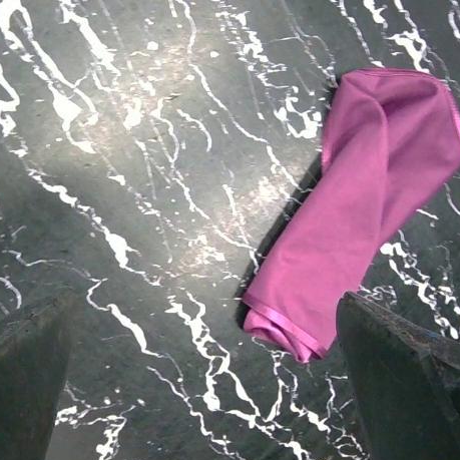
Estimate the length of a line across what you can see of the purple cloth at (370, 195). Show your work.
True span ≈ 26.2 cm
Endpoints: (297, 359), (424, 75)
Apparent span = √((424 − 297)² + (359 − 75)²) = 311 px
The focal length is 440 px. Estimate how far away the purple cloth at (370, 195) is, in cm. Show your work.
Depth = focal length × true span ÷ apparent span = 440 × 26.2 ÷ 311 = 37.1 cm
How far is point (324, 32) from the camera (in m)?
0.366
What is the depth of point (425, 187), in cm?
40.1
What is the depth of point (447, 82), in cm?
41.3
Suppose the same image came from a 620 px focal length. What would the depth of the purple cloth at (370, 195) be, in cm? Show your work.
Depth = focal length × true span ÷ apparent span = 620 × 26.2 ÷ 311 = 52.2 cm
